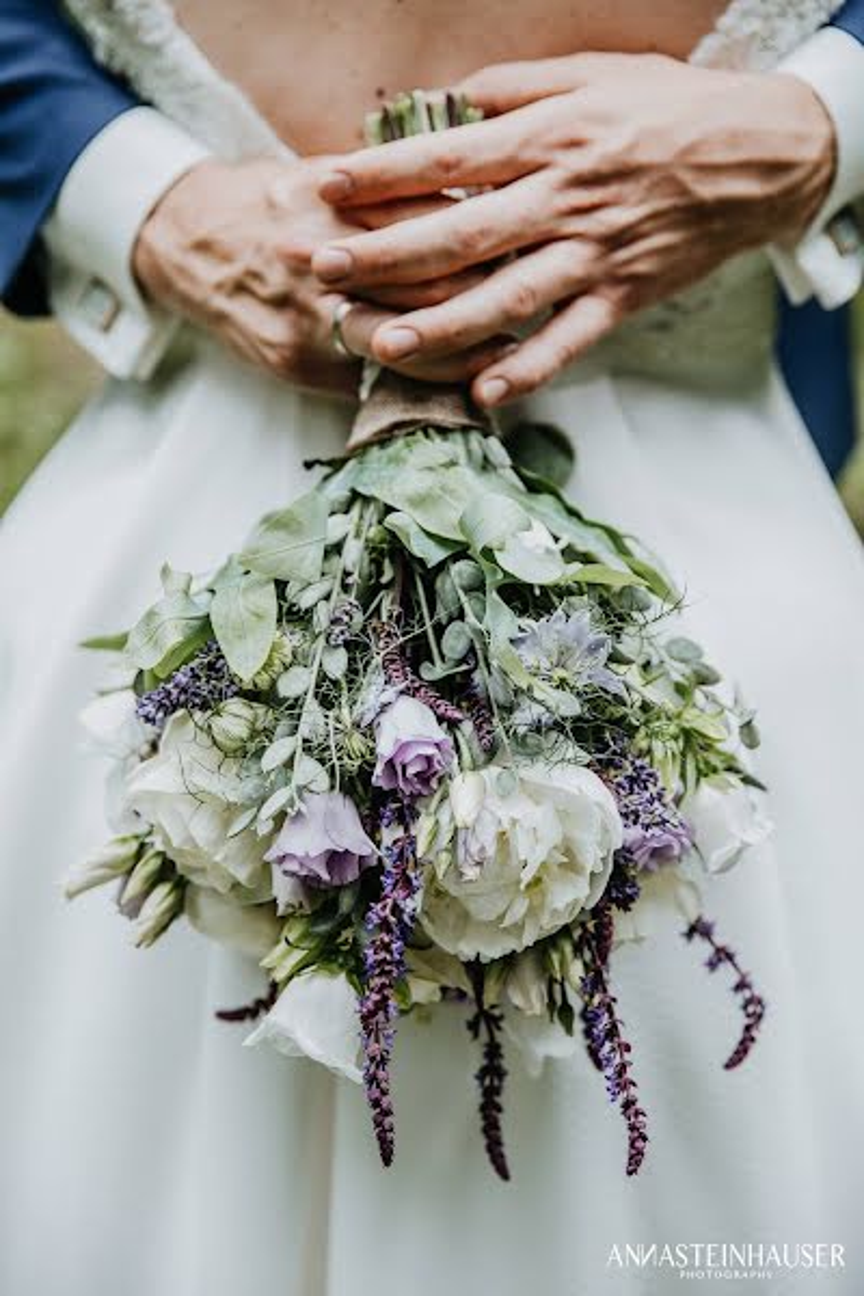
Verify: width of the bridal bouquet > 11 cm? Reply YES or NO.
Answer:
YES
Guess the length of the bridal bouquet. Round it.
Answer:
around 33 cm
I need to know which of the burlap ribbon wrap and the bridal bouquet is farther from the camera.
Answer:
the burlap ribbon wrap
